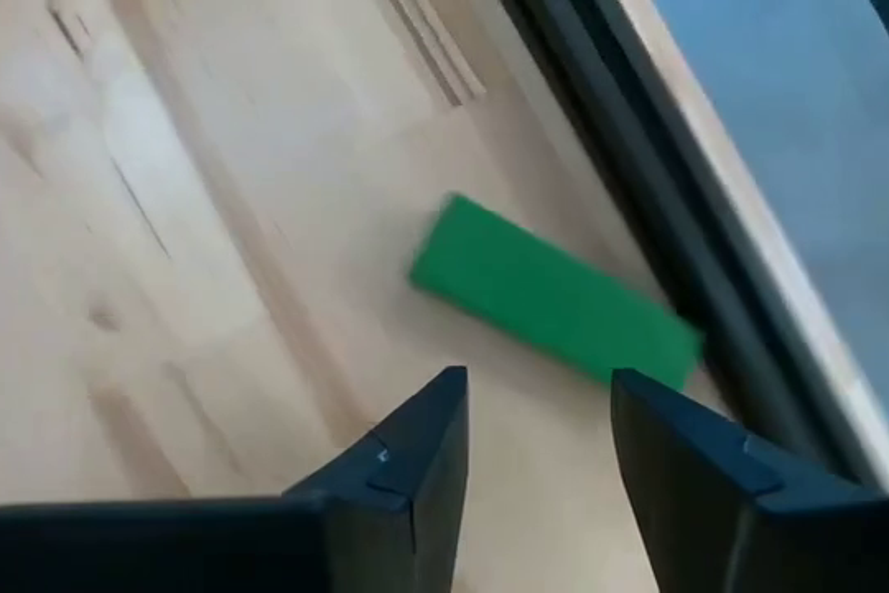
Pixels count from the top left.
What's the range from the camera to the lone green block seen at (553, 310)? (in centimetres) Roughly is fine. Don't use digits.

thirteen centimetres

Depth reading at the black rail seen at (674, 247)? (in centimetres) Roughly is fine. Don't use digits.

fourteen centimetres

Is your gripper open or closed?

My gripper is open.

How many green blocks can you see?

One green block

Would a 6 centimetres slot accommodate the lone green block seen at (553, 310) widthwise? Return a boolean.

true

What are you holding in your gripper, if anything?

Nothing

